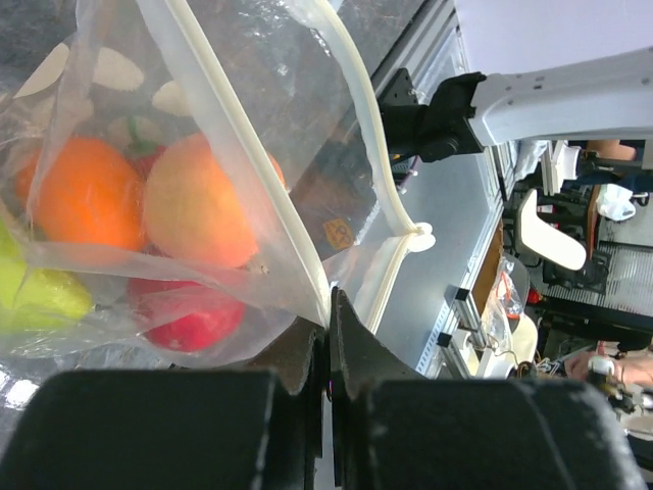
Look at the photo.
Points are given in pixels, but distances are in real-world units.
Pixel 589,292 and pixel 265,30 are 449 centimeters apart.
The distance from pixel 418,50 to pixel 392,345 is 47 centimeters.
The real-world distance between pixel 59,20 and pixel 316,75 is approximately 25 centimeters.
